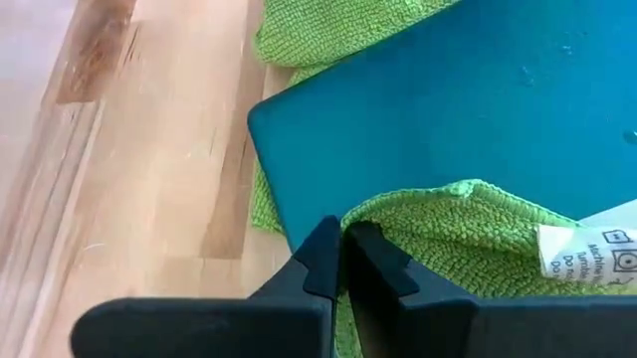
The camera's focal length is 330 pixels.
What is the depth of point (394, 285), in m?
0.06
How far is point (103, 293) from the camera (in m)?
0.14
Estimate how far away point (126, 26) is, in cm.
18.5
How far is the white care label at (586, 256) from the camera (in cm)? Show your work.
True span ≈ 1.5 cm
Opposite edges: (586, 283), (587, 227)
Apparent span = √((587 - 586)² + (283 - 227)²) = 56 px
Distance from the camera = focal length · true span / apparent span = 330 · 1.5 / 56 = 8.8 cm
